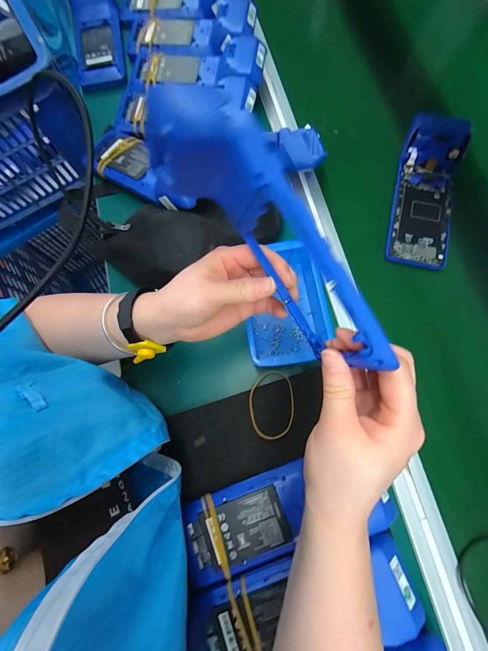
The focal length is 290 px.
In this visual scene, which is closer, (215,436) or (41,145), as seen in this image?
(215,436)

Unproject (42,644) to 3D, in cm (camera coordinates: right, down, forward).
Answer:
(-9.6, 15.2, 14.0)

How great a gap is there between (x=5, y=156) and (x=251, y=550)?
2.044ft

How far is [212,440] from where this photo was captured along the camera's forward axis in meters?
0.36

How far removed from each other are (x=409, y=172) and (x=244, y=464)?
46.7cm

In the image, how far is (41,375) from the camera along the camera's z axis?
0.26 m

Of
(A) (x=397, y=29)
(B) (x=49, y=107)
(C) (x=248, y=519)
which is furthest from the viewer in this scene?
(A) (x=397, y=29)

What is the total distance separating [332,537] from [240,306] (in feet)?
0.61

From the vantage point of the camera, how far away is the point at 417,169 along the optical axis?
43.1cm

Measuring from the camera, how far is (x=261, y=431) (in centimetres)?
35.5

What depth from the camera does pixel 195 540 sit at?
0.32 meters

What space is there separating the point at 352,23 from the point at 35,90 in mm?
1271

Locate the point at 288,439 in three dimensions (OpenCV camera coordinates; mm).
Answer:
(53, 135, 348)

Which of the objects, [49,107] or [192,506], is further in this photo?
[49,107]

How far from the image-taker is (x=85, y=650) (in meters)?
0.17

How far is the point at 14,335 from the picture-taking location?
270 millimetres

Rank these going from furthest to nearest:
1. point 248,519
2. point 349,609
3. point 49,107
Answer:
1. point 49,107
2. point 248,519
3. point 349,609

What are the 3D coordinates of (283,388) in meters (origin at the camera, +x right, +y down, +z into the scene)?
(0.050, 0.079, 0.370)

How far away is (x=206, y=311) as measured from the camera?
23.9 centimetres

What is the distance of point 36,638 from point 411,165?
595mm

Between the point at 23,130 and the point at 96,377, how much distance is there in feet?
1.30

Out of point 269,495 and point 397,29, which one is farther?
point 397,29

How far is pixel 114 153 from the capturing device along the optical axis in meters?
0.44
